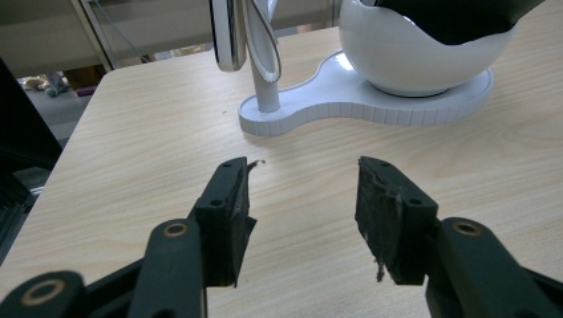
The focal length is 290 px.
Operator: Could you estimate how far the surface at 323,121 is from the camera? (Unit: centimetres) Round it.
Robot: 27 centimetres.
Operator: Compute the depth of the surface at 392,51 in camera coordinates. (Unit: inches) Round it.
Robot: Approximately 9 inches.
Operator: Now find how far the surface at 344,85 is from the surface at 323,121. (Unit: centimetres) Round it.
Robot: Roughly 5 centimetres in a straight line.
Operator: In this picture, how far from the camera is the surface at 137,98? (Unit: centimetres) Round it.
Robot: The depth is 34 centimetres.
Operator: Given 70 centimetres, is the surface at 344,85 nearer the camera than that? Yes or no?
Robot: Yes
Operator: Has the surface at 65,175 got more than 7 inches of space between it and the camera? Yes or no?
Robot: Yes
